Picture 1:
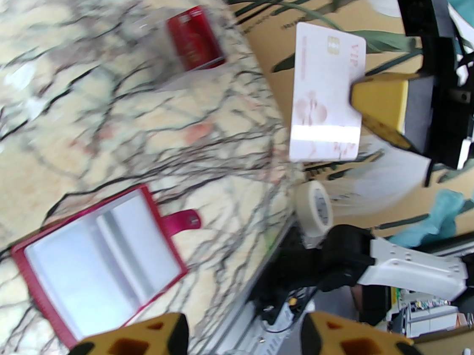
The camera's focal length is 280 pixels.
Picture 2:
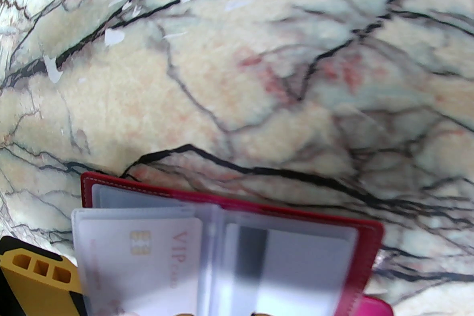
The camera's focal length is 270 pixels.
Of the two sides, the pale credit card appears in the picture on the left.
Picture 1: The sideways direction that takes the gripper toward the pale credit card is right.
